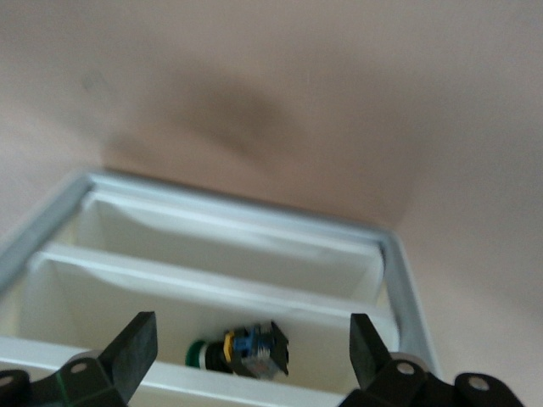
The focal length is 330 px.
I want to touch the green-capped button at column 242, row 353. How should I move, in my own frame? Reply in plain English.
Answer:
Estimate: 14 mm to the left, 57 mm down and 82 mm forward.
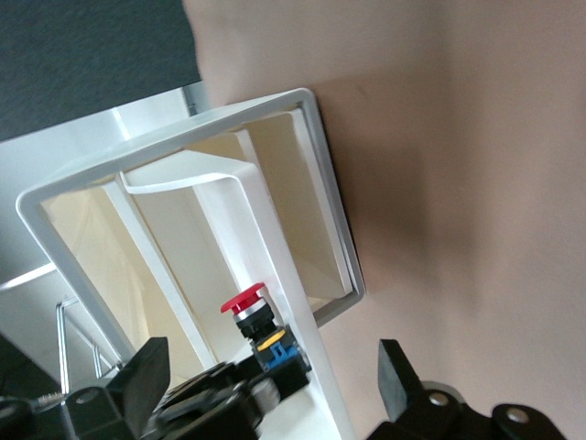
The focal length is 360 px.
I want to touch the drawer at column 320, row 184. How should I move, in my own frame? Reply in plain English.
Answer:
Estimate: 39 mm to the right, 86 mm up and 261 mm forward.
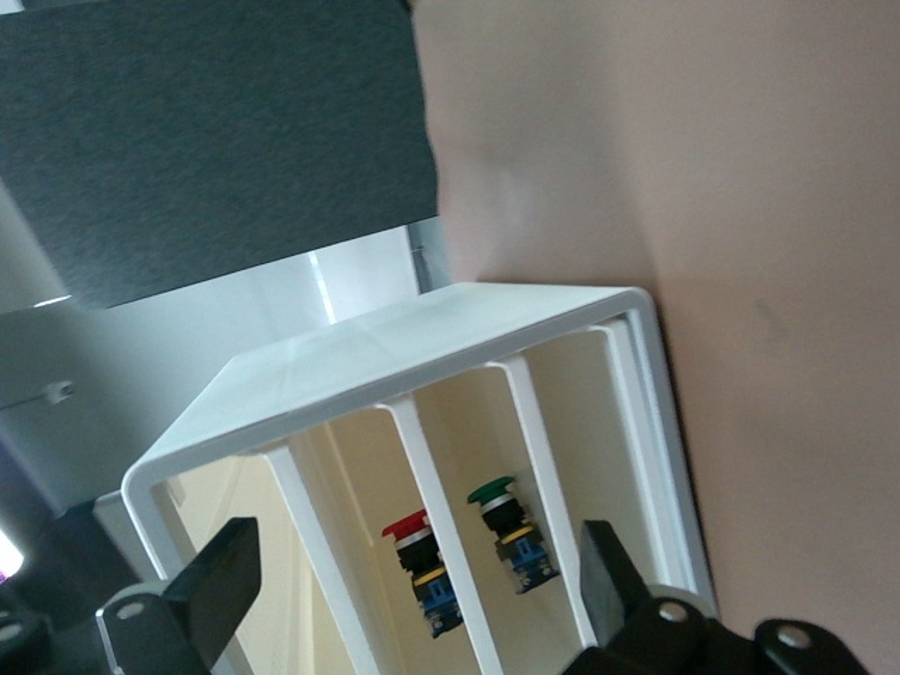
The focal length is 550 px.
I want to touch the red button at column 419, row 553. How should I move, in my own frame? Reply in plain English.
Answer:
Estimate: 14 mm to the left, 99 mm down and 198 mm forward.
